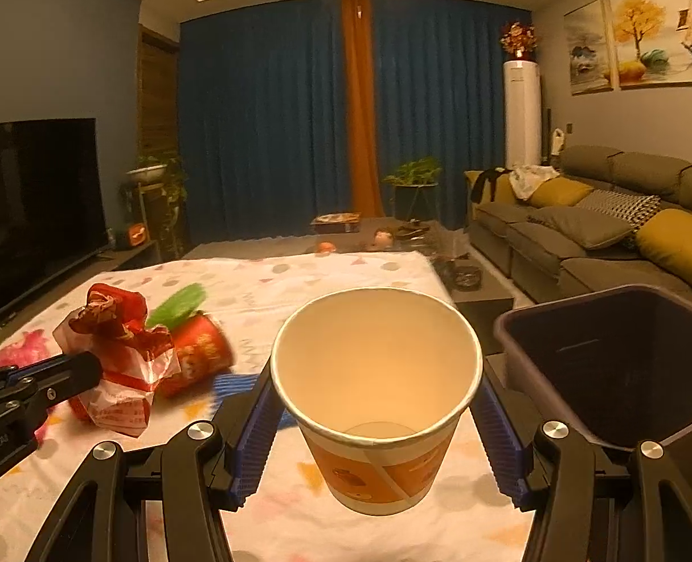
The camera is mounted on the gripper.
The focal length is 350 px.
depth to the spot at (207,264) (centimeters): 70.8
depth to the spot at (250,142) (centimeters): 311.2
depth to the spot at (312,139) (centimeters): 311.3
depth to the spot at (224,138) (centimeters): 309.1
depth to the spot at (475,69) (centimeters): 282.9
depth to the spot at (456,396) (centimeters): 11.1
